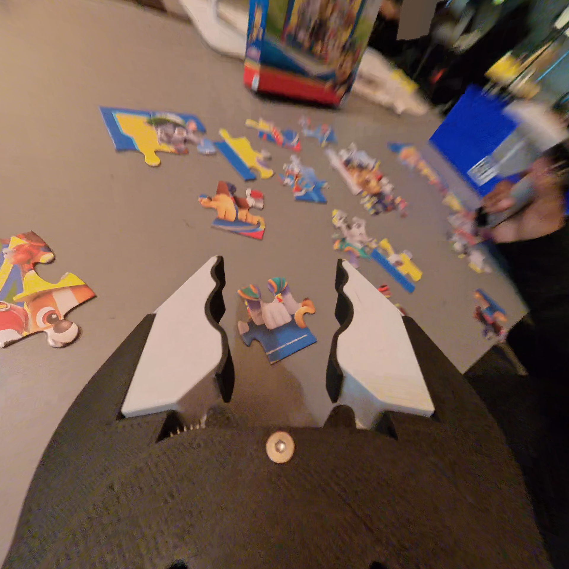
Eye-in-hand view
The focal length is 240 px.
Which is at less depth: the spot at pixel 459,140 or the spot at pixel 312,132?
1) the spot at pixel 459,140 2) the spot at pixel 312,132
2)
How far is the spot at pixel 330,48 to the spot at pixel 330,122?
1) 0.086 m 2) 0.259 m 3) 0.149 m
1)
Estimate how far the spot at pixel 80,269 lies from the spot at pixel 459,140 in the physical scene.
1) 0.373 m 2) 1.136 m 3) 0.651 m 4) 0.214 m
3)
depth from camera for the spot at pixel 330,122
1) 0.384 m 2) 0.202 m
1)
